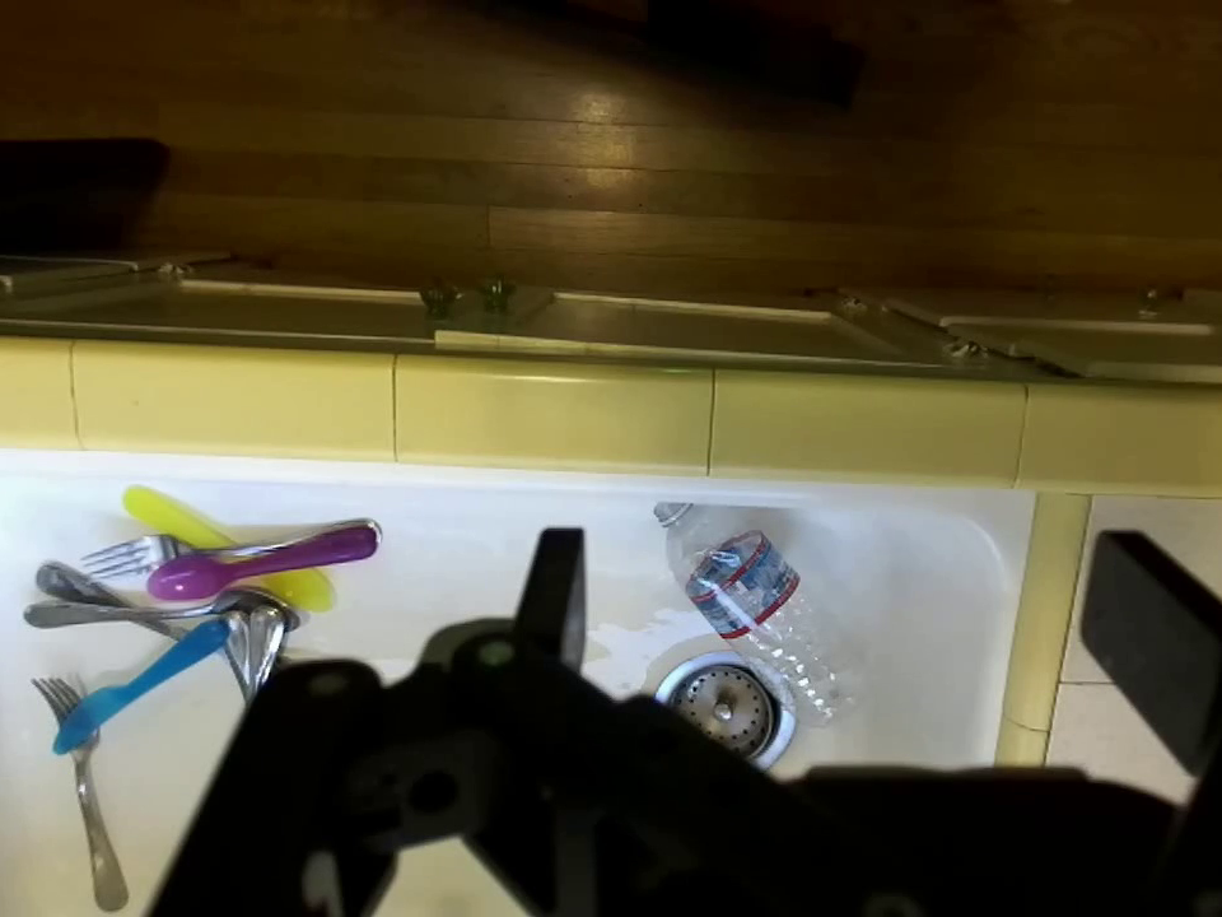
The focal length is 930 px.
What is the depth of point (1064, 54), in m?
1.276
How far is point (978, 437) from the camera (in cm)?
46.8
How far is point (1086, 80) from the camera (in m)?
1.285
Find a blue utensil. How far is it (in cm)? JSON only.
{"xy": [102, 704], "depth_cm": 68.9}
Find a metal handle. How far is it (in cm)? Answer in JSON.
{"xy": [102, 855], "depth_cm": 72.1}
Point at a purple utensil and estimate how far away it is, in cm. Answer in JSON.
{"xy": [192, 577], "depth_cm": 65.5}
